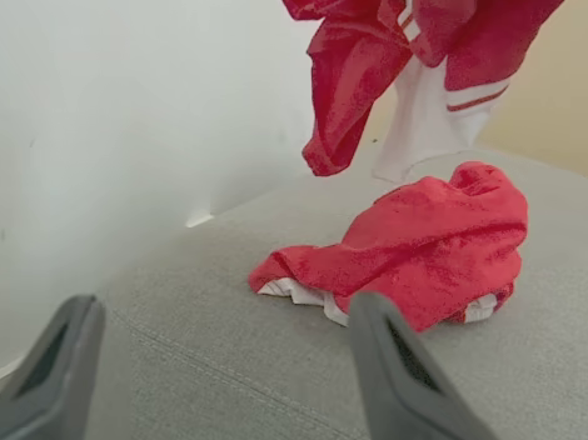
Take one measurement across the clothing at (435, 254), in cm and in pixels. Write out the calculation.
Physical size: about 17.8 cm
Opposite edges: (301, 304), (526, 221)
Size in pixels = sqrt((526 - 301)^2 + (304 - 221)^2) = 240 px
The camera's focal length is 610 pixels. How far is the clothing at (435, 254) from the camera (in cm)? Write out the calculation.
Depth = focal length * physical size / size in pixels = 610 * 17.8 / 240 = 45.2 cm
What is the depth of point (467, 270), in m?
0.412
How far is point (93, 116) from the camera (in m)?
0.712
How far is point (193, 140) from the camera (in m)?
0.946
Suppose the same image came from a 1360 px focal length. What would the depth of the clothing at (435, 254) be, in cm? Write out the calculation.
Depth = focal length * physical size / size in pixels = 1360 * 17.8 / 240 = 100.9 cm
